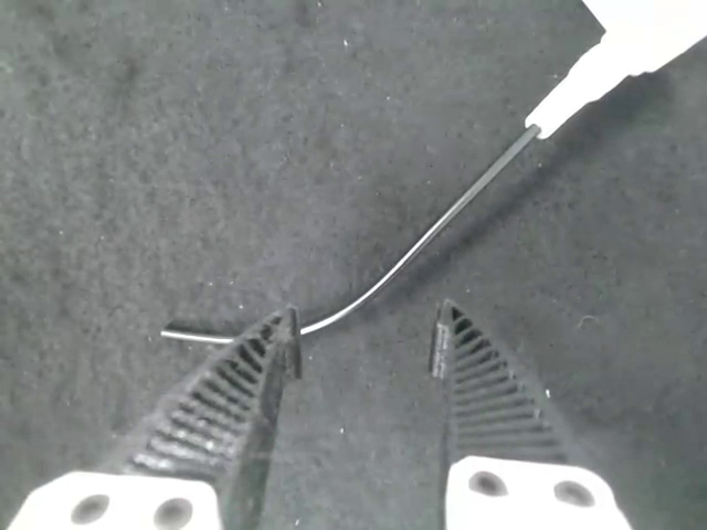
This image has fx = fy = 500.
If you stretched a string from pixel 365,454 straight to pixel 75,234, how long would it be?
114 mm
how far away is pixel 120,236 from the camera in this shot
160 mm
What's the camera depth reading for pixel 224,165?
155 mm
What's the range from the camera to pixel 75,234?
161 mm
Camera-to-pixel 365,454 range?
152 mm
the depth at pixel 86,421?
162 mm
Do you think pixel 650,424 or pixel 479,401 is closer to the camera?
pixel 479,401
